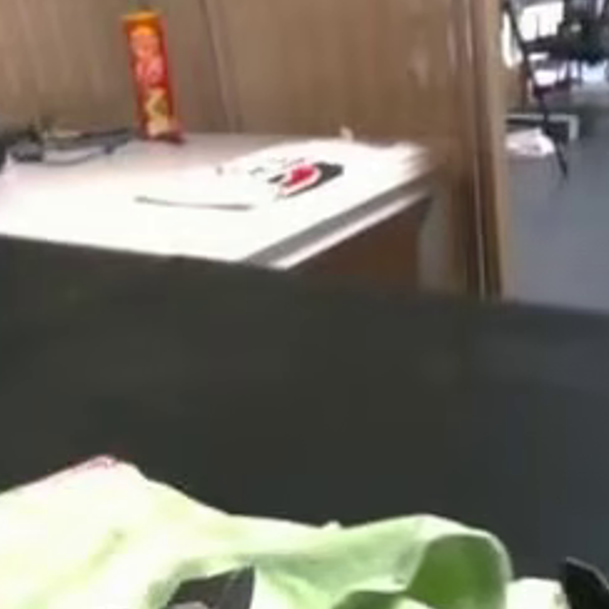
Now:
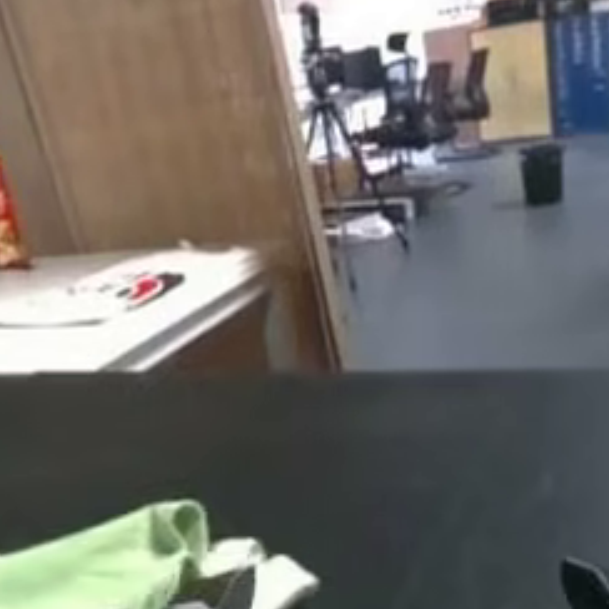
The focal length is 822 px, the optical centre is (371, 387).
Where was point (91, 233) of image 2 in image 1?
[246, 112]
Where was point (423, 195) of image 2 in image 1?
[589, 115]
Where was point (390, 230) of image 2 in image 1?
[550, 149]
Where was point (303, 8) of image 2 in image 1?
out of view
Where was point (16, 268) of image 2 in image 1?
[166, 141]
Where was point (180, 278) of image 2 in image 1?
[339, 170]
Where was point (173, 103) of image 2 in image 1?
out of view
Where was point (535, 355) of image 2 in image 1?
out of view
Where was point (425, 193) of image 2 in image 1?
[592, 113]
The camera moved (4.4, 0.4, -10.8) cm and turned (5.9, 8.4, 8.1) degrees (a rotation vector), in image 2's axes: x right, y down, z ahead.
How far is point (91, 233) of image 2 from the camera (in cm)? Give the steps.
Same point in image 1: (246, 112)
Lens distortion: small
Corrected for the turn = (246, 112) rotated by (-5.9, -8.4, -8.1) degrees = (92, 224)
Parallax in y = 224 - 233 = -9 px, too small to triangulate
Estimated depth ≈ 167.5 cm
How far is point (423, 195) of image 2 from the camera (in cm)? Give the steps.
Same point in image 1: (589, 115)
Lens distortion: small
Corrected for the turn = (589, 115) rotated by (-5.9, -8.4, -8.1) degrees = (428, 193)
Parallax in x = 428 - 423 = 5 px, too small to triangulate
Estimated depth ≈ 576.2 cm
